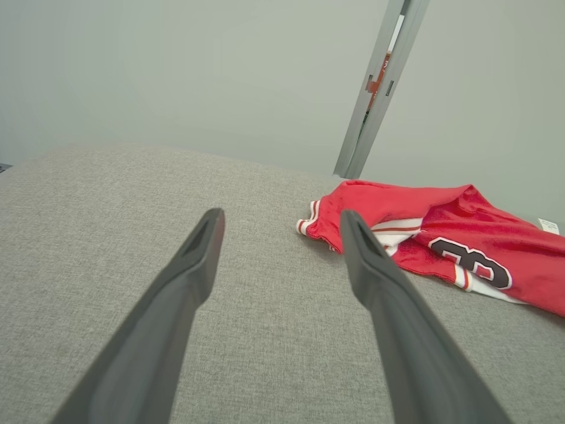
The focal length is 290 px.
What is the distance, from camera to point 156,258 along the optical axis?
0.808 feet

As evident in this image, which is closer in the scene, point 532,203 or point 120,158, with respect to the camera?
point 120,158

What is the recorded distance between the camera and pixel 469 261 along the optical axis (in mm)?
296

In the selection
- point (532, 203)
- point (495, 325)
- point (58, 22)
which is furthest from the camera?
point (532, 203)

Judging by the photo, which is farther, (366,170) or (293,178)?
(366,170)

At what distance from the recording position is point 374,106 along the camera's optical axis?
27.37 inches

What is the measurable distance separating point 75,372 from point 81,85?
0.737 metres

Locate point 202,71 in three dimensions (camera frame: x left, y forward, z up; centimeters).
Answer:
(18.5, 64.9, 32.7)

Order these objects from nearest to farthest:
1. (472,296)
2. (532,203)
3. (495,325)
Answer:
(495,325) → (472,296) → (532,203)

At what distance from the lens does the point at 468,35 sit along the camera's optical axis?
2.000 ft

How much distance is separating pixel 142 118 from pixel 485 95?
84.1cm

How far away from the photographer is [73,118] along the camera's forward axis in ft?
2.315

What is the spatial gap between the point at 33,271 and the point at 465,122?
2.828 ft

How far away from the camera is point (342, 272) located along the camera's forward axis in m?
0.277

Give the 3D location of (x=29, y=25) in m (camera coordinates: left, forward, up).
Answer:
(0.572, 0.589, 0.422)

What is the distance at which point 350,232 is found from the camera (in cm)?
9.4

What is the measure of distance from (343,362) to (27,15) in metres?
0.900

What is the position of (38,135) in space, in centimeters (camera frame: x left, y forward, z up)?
(65.9, 73.0, 20.8)

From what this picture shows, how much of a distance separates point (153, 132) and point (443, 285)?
717 millimetres

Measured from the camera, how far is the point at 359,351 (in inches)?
8.58

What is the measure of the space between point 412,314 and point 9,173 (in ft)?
1.483

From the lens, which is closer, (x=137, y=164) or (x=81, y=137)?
(x=137, y=164)

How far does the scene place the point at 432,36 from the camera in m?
0.612
